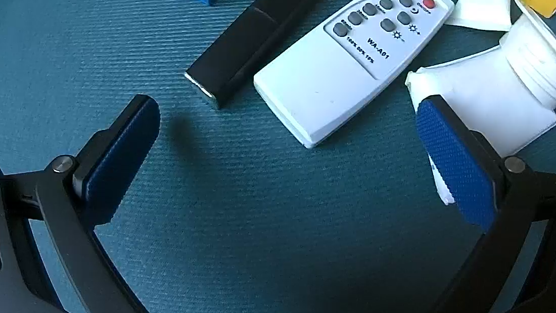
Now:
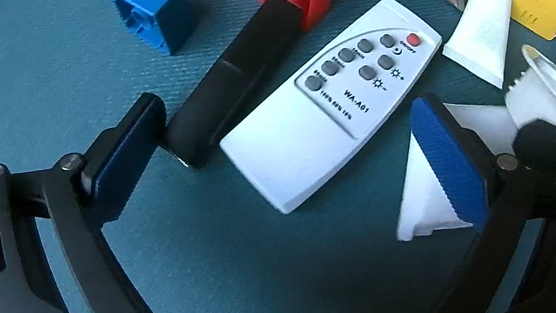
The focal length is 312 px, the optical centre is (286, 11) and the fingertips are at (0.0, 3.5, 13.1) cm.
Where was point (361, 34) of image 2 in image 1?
out of view
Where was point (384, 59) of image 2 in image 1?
[403, 15]
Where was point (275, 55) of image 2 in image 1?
[301, 9]
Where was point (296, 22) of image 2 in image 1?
out of view
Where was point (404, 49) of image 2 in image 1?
[421, 10]
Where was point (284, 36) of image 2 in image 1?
out of view
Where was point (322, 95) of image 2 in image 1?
[348, 40]
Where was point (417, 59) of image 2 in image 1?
[432, 19]
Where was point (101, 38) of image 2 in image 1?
out of view
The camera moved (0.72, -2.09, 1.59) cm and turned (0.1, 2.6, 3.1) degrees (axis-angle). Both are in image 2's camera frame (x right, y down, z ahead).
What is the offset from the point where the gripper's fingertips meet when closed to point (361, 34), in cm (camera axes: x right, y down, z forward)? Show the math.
Match in image 1: out of view, so can't triangulate
Depth by eye ~ 13.5 cm
Right of the camera = (x - centre x) * depth / focal length = (361 - 286) * 13.5 / 312 = 3.2 cm
Down from the camera = (y - centre y) * depth / focal length = (34 - 11) * 13.5 / 312 = 1.0 cm
Offset = (right, down, depth) - fingertips = (3.2, 1.0, 13.5) - (0.0, 3.5, 13.1) = (3.2, -2.5, 0.4) cm
Would the fingertips close on that exact spot? no
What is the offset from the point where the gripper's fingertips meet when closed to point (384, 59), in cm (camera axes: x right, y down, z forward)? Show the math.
Match in image 1: (403, 15)
Lens distortion: small
Corrected for the turn = (403, 15) rotated by (-0.1, -2.6, -3.1) degrees = (387, 10)
Disparity in y = 10 - 59 = -49 px
Pixels from centre = 10 - 11 = -1 px
Depth = (focal length * move down - pixels from centre * move ahead) / disparity = (312 * (-2.09) - (-1) * 1.59) / (-49) = (-652.08 - (-1.59)) / (-49) = -650.49 / (-49) = 13.3 cm
Right of the camera ~ 4.4 cm
Down from the camera ~ 2.2 cm
Offset = (right, down, depth) - fingertips = (4.4, 2.2, 13.3) - (0.0, 3.5, 13.1) = (4.4, -1.3, 0.2) cm
Would the fingertips close on that exact spot? maybe
